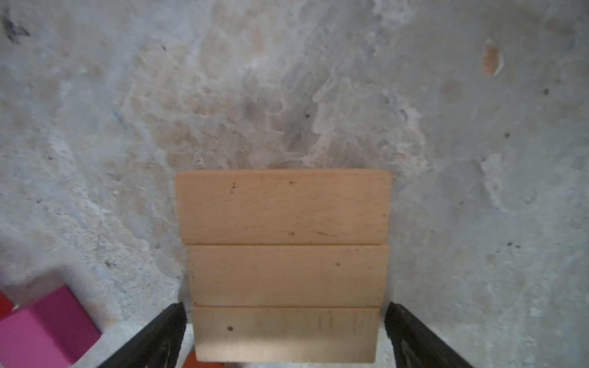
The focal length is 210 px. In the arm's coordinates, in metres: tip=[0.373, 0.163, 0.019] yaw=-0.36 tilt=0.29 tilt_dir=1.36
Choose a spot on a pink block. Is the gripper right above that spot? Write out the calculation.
Pink block: pixel (48, 332)
Going straight down, the gripper lands at: (281, 316)
Offset right in the image ~ -0.096 m
Offset up in the image ~ 0.000 m
Image right, in the arm's axes = (cos(yaw), sin(yaw)) = (cos(-0.36), sin(-0.36)) = (0.936, -0.352)
Image up, in the arm's axes = (-sin(yaw), cos(yaw)) = (0.352, 0.936)
Move = offset right * image right + offset up * image up = -0.096 * (0.936, -0.352) + 0.000 * (0.352, 0.936) = (-0.090, 0.034) m
New position = tip + move = (0.373, 0.163) + (-0.090, 0.034) = (0.283, 0.197) m
Distance to move = sqrt((-0.090)**2 + 0.034**2) = 0.096 m
Lined up (within 0.02 m)? 0.096 >= 0.02, so no
